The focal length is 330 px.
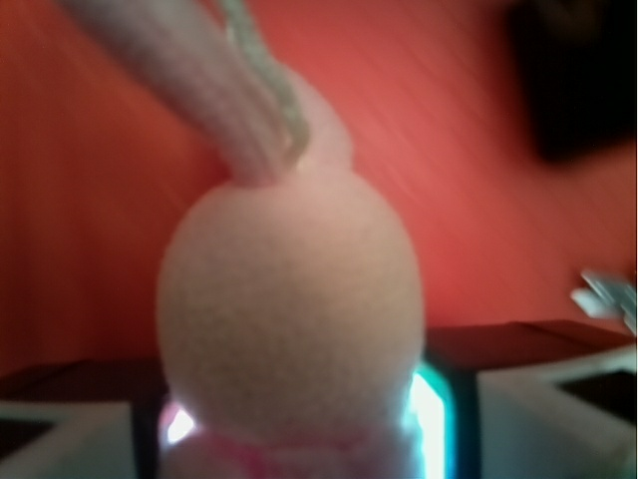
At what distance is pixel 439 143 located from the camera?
0.275 ft

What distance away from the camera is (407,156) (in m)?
0.082

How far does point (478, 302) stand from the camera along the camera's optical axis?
87 mm

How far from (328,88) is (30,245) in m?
0.077

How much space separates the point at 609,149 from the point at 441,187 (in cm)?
6.4

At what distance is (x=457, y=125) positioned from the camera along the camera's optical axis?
84 millimetres

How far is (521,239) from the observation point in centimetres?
9.0

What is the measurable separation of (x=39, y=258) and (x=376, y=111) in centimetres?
8.6

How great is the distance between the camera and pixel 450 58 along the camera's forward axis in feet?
0.273

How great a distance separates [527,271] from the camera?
0.297 ft

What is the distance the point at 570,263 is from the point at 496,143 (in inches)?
1.73

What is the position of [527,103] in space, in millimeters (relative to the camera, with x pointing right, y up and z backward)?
(64, 40, -88)

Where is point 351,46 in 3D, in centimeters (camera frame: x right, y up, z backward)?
(1.2, 4.8, -7.9)

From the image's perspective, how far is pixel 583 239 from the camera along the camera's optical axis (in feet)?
0.308

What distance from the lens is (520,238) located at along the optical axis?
90 mm

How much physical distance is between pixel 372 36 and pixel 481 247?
0.062m

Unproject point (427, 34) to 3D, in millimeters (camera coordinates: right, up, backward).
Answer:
(32, 55, -82)

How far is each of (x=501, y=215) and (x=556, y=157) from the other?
0.026 meters
